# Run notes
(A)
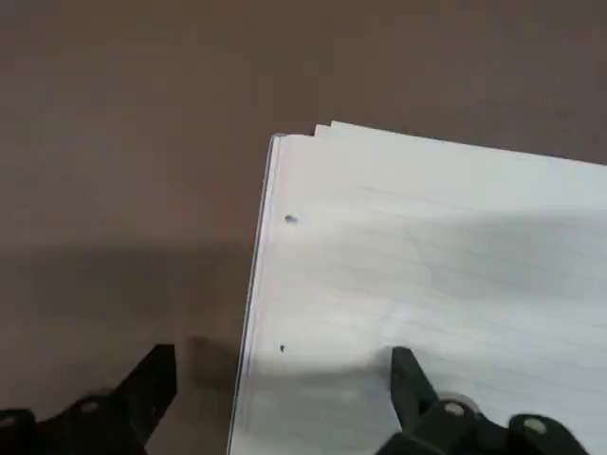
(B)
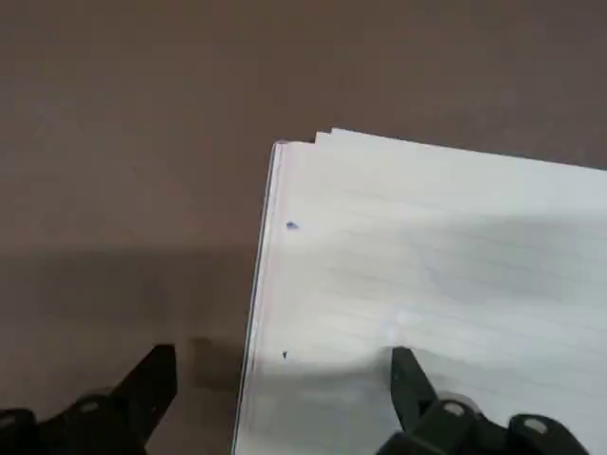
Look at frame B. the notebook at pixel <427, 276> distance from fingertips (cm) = 7
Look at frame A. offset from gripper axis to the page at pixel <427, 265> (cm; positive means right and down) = [6, -4]
